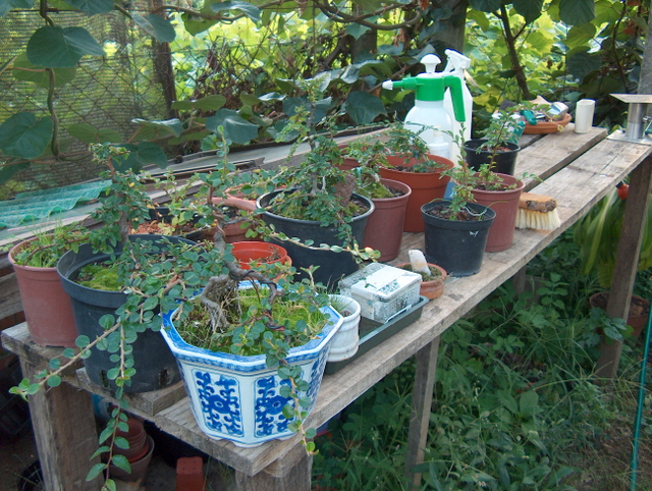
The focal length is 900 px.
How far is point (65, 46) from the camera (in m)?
1.840
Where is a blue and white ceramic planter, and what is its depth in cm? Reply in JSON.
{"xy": [247, 385], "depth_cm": 126.6}
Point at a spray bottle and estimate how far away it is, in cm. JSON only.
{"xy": [432, 105], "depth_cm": 208.6}
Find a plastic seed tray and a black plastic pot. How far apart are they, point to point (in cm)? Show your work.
Plastic seed tray: at (379, 333), depth ~ 155.2 cm
Black plastic pot: at (106, 303), depth ~ 136.5 cm
Difference across the image ~ 43.0 cm
Depth difference = 155.2 - 136.5 = 18.7 cm
Total distance = sqrt(difference across the image**2 + depth difference**2) = sqrt(43.0**2 + 18.7**2) = 46.9 cm
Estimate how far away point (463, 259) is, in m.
1.827
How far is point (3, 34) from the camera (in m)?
2.458
